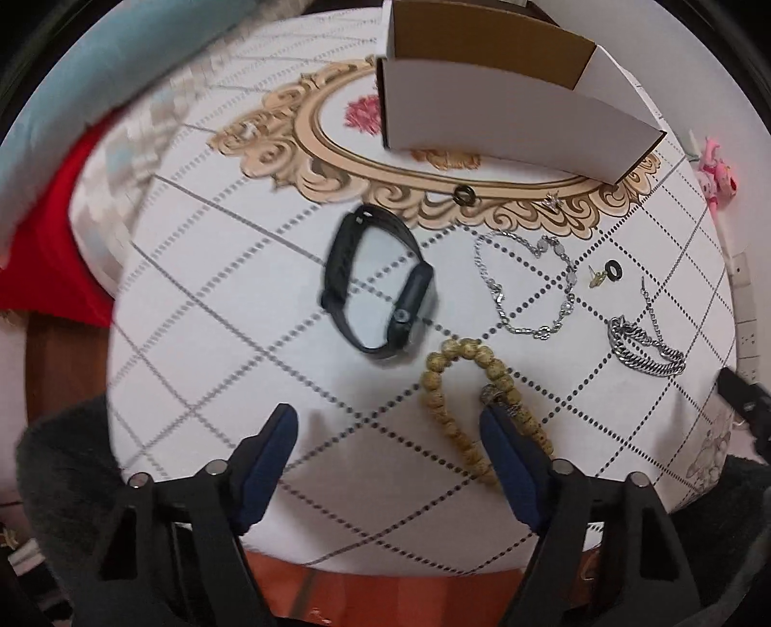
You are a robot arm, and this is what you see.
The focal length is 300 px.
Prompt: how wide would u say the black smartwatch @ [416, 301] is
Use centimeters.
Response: 5.7

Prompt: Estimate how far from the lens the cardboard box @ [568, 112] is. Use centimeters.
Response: 10.6

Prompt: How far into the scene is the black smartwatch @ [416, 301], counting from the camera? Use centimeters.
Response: 11.6

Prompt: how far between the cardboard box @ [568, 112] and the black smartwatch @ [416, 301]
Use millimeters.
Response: 139

